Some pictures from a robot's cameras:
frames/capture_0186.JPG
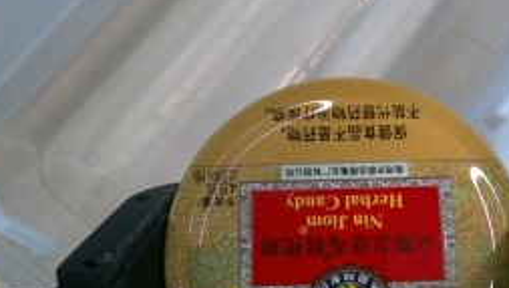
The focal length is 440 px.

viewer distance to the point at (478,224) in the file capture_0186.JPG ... 2.9 inches
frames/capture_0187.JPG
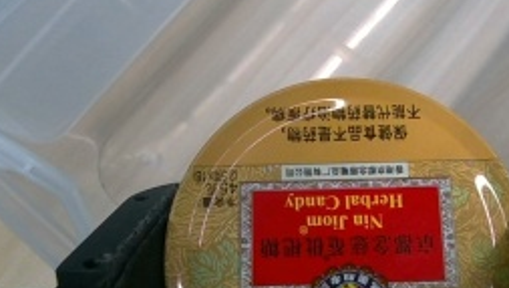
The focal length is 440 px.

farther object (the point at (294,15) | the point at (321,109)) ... The point at (294,15)
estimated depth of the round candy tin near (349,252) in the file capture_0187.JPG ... 2.9 inches
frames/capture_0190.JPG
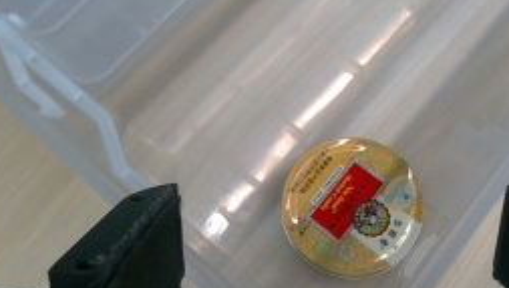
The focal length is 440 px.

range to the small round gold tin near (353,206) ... 8.2 inches
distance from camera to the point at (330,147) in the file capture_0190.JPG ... 8.7 inches
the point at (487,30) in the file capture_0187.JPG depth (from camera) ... 9.1 inches
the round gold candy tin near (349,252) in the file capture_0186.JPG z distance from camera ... 2.9 inches
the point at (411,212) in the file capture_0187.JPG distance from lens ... 2.9 inches
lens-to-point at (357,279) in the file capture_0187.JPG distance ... 2.8 inches
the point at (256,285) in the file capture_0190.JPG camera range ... 8.9 inches
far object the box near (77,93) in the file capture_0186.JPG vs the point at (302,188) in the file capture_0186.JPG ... The box near (77,93) in the file capture_0186.JPG
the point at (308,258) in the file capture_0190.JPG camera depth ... 8.0 inches
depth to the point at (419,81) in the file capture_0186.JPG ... 9.6 inches
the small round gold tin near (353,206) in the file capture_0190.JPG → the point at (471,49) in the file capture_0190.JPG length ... 5.2 inches
